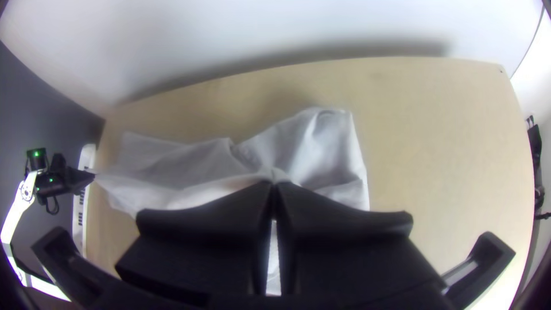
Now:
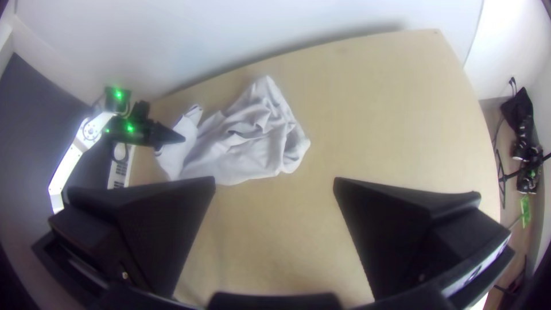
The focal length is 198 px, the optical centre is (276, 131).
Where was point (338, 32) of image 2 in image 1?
[364, 40]
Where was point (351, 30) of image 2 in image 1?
[383, 39]
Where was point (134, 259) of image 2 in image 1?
on the gripper
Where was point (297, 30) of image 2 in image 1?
[304, 29]
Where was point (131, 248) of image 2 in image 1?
on the gripper
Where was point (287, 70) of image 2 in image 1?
[282, 99]
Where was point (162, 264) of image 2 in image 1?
on the gripper
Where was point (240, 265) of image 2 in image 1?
out of view
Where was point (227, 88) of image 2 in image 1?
[189, 110]
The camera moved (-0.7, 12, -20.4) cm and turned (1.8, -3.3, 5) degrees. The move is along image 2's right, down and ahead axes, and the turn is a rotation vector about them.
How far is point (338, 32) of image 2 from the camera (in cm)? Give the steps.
In image 1: (364, 40)
Lens distortion: too large to triangulate
Depth ≈ 57.0 cm
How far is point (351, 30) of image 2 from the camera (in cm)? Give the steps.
In image 1: (383, 39)
Lens distortion: too large to triangulate
Depth ≈ 55.6 cm
